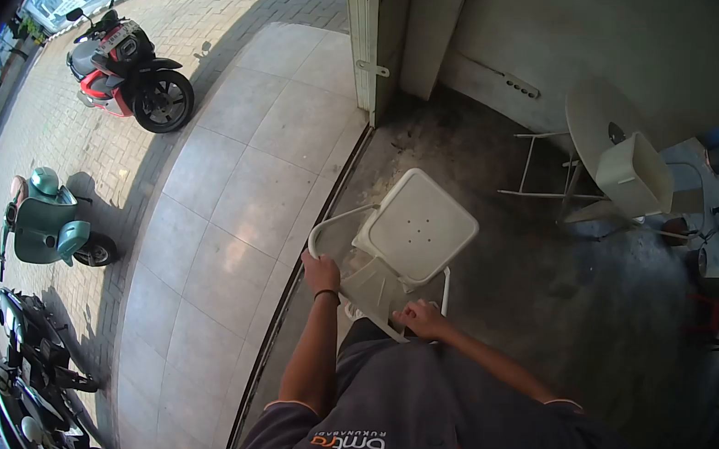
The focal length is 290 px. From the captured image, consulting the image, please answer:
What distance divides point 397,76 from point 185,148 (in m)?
1.407

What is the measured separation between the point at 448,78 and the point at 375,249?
1.146 metres

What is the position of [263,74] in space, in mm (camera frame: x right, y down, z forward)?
(-657, -1010, 1645)

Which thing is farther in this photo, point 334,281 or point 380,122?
point 380,122

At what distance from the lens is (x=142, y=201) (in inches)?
65.61

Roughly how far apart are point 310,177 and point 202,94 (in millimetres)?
1170

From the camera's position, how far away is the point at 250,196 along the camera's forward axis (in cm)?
152.8

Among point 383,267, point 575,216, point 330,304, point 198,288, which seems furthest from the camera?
point 198,288

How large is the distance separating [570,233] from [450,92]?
1.125 m

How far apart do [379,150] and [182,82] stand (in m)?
1.464

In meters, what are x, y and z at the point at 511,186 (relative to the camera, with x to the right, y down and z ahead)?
(0.855, -0.229, 1.444)

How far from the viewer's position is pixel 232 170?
1.548 m

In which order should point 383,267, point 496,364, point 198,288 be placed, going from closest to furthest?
1. point 496,364
2. point 383,267
3. point 198,288

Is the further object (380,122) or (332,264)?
(380,122)

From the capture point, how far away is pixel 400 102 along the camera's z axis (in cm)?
149.6

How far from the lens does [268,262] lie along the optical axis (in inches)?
57.91

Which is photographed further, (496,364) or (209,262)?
(209,262)

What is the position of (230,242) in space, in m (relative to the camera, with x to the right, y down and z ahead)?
(-0.733, 0.091, 1.491)

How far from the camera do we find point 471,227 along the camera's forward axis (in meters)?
1.010

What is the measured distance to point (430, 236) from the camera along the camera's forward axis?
1016 millimetres

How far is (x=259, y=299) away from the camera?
1.450 m

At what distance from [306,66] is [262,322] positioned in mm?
1573

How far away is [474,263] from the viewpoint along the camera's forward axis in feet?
4.908
